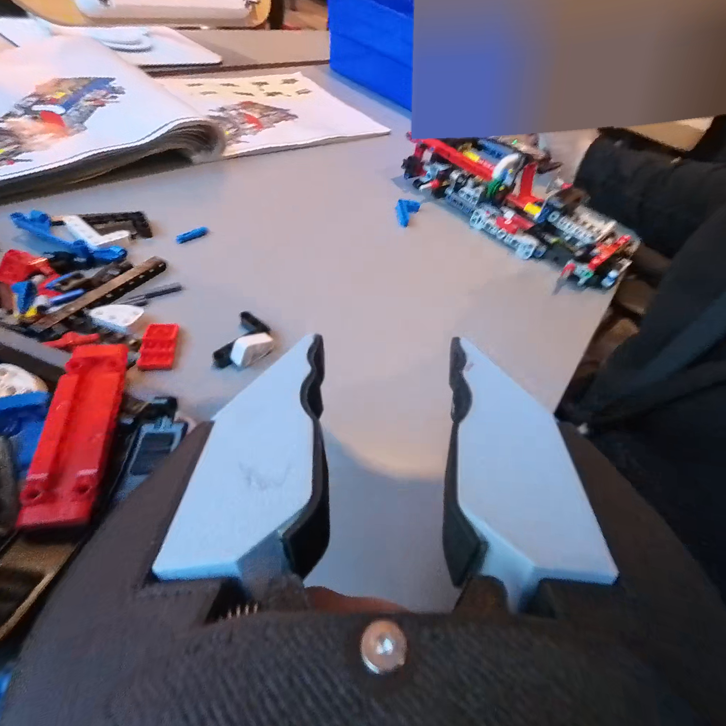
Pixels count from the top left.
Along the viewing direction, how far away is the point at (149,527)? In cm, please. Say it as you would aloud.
Seven centimetres

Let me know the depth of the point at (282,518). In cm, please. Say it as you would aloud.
Seven centimetres

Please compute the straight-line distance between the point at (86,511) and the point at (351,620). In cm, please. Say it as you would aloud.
Fifteen centimetres

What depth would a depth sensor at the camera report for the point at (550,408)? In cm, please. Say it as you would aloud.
Twenty-four centimetres

